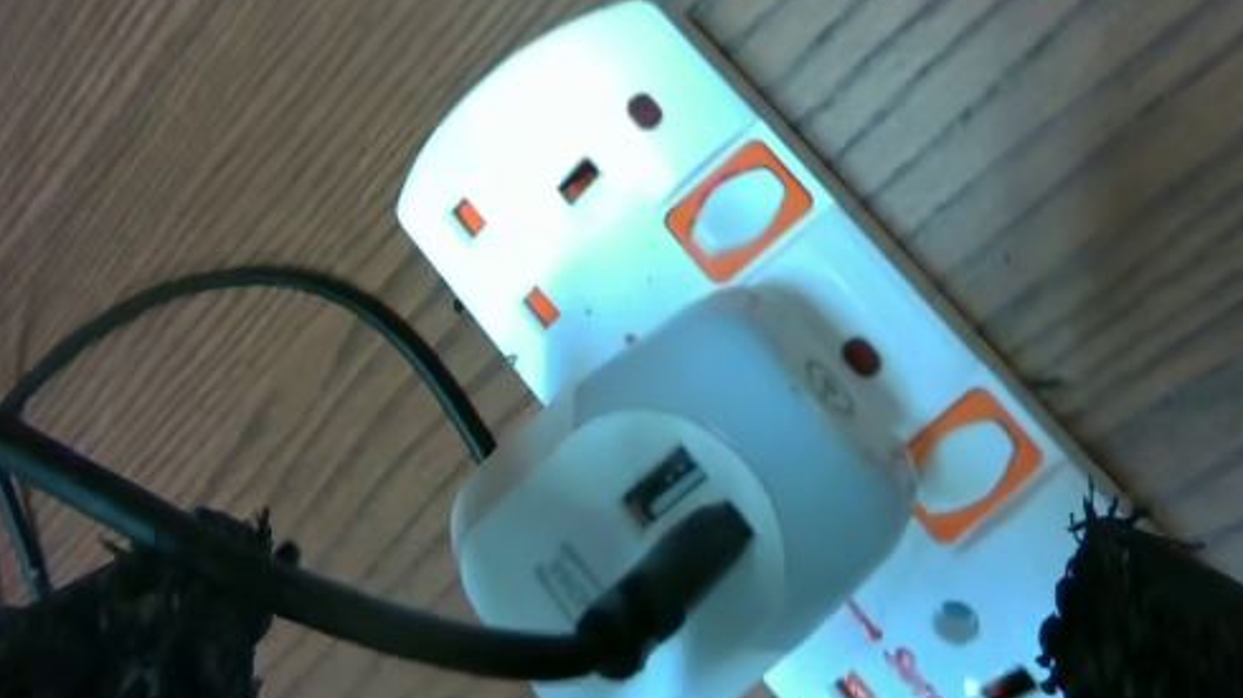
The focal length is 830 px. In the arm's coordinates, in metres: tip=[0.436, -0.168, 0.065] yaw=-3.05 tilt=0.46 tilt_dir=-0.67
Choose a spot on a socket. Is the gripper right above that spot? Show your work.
Socket: at (556, 184)
Spot straight below the gripper: (673, 557)
Error right in the picture ≈ -0.040 m
Error up in the picture ≈ 0.041 m
Picture right, in the arm's axes = (cos(yaw), sin(yaw)) = (cos(-3.05), sin(-3.05)) = (-0.996, -0.091)
Picture up, in the arm's axes = (-sin(yaw), cos(yaw)) = (0.091, -0.996)
Move = error right × picture right + error up × picture up = -0.040 × (-0.996, -0.091) + 0.041 × (0.091, -0.996) = (0.044, -0.037) m
Target = tip + move = (0.436, -0.168) + (0.044, -0.037) = (0.480, -0.205) m
Length of the move = √(0.044² + (-0.037)²) = 0.057 m
Lined up (within 0.02 m)? 0.057 ≥ 0.02, so no
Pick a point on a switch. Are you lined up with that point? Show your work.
Switch: at (982, 468)
Spot straight below the gripper: (673, 557)
Error right in the picture ≈ 0.034 m
Error up in the picture ≈ -0.002 m
Picture right, in the arm's axes = (cos(yaw), sin(yaw)) = (cos(-3.05), sin(-3.05)) = (-0.996, -0.091)
Picture up, in the arm's axes = (-sin(yaw), cos(yaw)) = (0.091, -0.996)
Move = error right × picture right + error up × picture up = 0.034 × (-0.996, -0.091) + (-0.002) × (0.091, -0.996) = (-0.034, -0.001) m
Target = tip + move = (0.436, -0.168) + (-0.034, -0.001) = (0.402, -0.169) m
Length of the move = √((-0.034)² + (-0.001)²) = 0.034 m
Lined up (within 0.02 m)? 0.034 ≥ 0.02, so no
